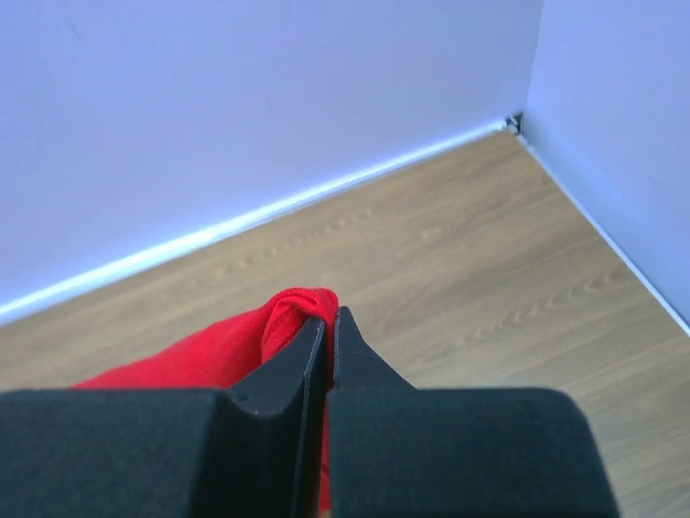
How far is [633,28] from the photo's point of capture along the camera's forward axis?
0.441 meters

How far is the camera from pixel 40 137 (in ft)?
1.603

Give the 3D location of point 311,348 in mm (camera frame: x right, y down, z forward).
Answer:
(-9, 22, 107)

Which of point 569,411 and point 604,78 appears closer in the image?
point 569,411

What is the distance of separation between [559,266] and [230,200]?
1.561 feet

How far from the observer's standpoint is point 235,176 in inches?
24.42

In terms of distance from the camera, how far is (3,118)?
1.508 ft

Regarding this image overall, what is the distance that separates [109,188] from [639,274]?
2.272ft

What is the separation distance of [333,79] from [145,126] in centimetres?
24.4

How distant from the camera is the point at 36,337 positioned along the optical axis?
633 mm

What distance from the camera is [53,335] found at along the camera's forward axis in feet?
2.065

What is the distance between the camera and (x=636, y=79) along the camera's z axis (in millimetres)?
460

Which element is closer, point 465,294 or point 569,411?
point 569,411

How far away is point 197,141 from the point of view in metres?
0.557

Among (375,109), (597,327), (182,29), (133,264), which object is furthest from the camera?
(133,264)

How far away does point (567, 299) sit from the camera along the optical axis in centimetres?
51.0

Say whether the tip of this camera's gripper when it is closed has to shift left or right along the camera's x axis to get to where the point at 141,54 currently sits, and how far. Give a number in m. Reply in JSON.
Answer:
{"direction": "left", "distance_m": 0.218}

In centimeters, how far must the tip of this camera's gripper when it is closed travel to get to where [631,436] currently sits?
42.9

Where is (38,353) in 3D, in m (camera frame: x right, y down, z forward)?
(-0.457, 0.136, 0.616)

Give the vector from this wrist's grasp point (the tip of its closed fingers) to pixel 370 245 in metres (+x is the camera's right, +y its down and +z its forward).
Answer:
(0.038, -0.042, 0.458)

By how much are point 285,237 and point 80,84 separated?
31.4 cm

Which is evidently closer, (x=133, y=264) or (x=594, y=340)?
(x=594, y=340)

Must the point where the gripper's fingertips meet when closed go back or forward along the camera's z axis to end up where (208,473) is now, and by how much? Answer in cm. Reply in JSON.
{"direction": "back", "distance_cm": 11.0}

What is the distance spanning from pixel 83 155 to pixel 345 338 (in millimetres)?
546

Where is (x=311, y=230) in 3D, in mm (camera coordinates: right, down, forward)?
(-56, -47, 642)

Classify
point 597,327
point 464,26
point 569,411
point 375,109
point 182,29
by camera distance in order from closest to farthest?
1. point 569,411
2. point 182,29
3. point 597,327
4. point 464,26
5. point 375,109

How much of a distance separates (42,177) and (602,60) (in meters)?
0.700
